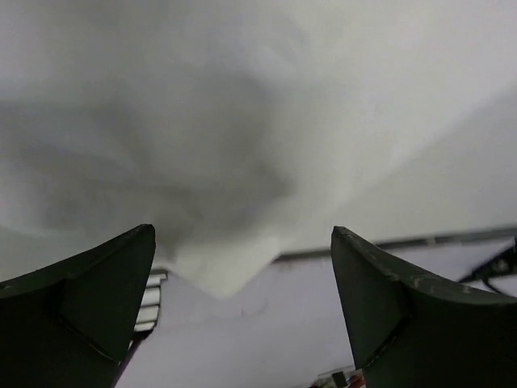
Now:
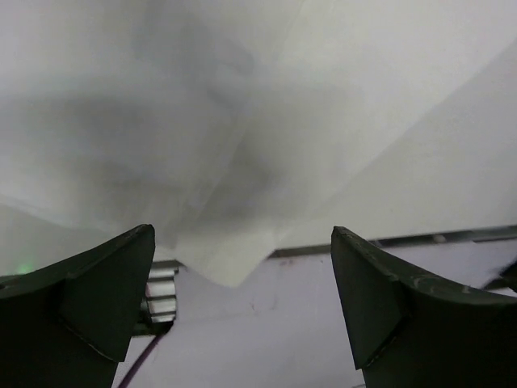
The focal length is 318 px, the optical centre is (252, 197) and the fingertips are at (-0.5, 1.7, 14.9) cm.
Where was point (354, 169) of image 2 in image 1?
[367, 180]
